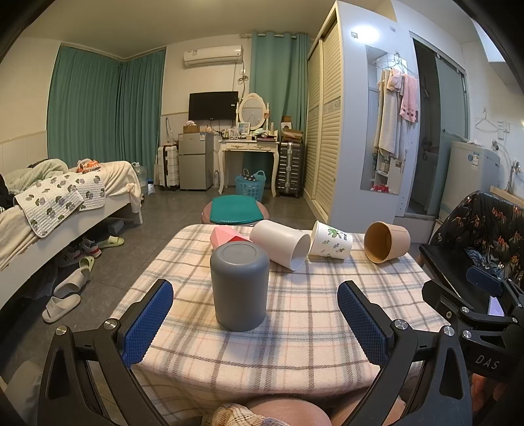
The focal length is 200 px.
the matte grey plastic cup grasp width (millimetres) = 65
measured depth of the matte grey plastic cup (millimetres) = 209
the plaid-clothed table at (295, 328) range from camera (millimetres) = 243
